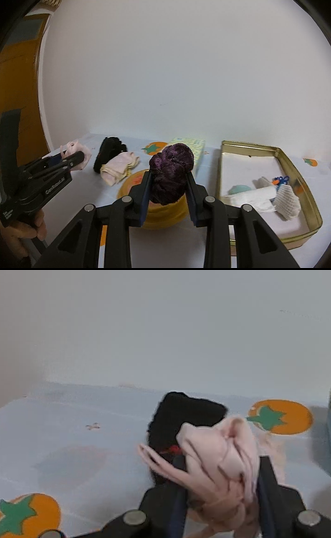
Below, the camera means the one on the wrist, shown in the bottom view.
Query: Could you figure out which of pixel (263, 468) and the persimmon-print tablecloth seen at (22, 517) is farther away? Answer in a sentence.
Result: Of pixel (263, 468) and the persimmon-print tablecloth seen at (22, 517), the one farther from the camera is the persimmon-print tablecloth seen at (22, 517).
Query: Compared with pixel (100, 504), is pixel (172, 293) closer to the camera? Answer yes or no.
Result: No.
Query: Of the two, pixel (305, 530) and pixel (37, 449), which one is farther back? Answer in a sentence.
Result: Given pixel (305, 530) and pixel (37, 449), the farther one from the lens is pixel (37, 449).
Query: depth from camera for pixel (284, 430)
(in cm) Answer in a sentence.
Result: The estimated depth of pixel (284, 430) from the camera is 33 centimetres.
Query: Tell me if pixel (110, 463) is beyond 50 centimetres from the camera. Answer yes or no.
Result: No.
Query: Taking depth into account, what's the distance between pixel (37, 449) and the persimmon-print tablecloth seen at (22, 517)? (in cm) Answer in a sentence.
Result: The distance from pixel (37, 449) to the persimmon-print tablecloth seen at (22, 517) is 12 centimetres.
